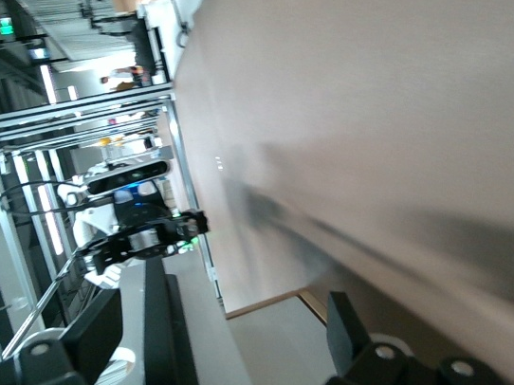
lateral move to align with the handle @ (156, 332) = Left 5.3 centimetres.
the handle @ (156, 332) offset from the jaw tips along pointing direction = 7.7 centimetres.
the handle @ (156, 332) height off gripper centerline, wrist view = Down 6.2 centimetres.
